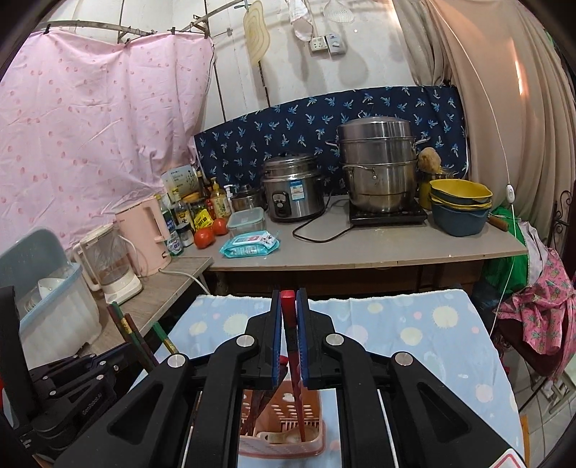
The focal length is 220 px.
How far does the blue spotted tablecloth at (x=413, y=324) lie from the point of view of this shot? Somewhere near 36.6 centimetres.
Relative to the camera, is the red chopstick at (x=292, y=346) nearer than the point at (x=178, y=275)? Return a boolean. true
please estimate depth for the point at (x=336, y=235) 73.4 centimetres or so.
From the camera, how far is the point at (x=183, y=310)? Around 58.0 centimetres.
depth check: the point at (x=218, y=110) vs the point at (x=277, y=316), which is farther Probably the point at (x=218, y=110).
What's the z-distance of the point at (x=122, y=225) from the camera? The point at (x=122, y=225) sits about 57.3 centimetres away.
